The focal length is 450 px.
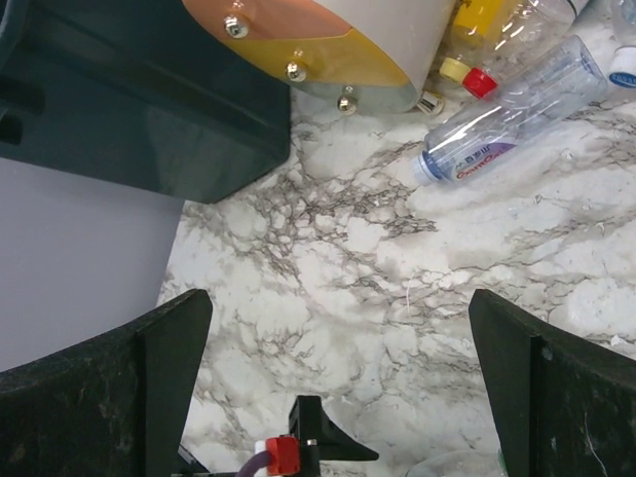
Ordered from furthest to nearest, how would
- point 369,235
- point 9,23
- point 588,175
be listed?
point 369,235 > point 9,23 > point 588,175

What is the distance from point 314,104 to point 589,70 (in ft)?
1.25

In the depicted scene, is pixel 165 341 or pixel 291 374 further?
pixel 291 374

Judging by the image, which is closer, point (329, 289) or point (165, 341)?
point (165, 341)

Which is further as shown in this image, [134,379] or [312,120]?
[312,120]

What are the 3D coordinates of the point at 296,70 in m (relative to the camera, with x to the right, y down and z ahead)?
(-0.020, -0.165, 0.442)

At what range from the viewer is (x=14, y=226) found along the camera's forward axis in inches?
28.41

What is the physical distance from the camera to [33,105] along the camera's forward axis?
482mm

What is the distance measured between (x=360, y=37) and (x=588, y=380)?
331 millimetres

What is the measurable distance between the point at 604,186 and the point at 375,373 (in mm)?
280

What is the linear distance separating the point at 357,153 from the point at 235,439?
0.41 meters

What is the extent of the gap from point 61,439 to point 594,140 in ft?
1.34

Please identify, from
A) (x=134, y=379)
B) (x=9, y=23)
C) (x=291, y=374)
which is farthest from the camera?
(x=291, y=374)

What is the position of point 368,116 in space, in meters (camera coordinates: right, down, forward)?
(0.064, -0.153, 0.557)

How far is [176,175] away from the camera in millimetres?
658

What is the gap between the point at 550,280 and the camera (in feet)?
1.17

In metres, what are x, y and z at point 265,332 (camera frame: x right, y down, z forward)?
(-0.069, 0.126, 0.605)

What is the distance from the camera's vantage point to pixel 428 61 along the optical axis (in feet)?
1.39

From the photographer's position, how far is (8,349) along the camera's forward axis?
73.5 centimetres

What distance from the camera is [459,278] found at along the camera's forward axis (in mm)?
418

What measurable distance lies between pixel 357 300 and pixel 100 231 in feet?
1.71

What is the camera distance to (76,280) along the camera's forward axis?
2.578ft

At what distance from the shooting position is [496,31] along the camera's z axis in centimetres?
40.1
